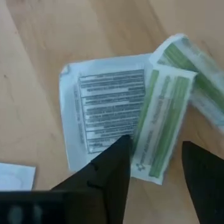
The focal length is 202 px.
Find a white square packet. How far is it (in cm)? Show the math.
Pixel: (99, 112)
Edge pixels: (61, 118), (141, 109)
Size in pixels = √((141 − 61)² + (118 − 109)²) = 81 px
Physical size ≈ 4.3 cm
Depth = focal length × physical size / size in pixels = 202 × 4.3 / 81 = 10.7 cm
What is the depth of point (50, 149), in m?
0.107
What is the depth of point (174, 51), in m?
0.112
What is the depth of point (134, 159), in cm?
10.9
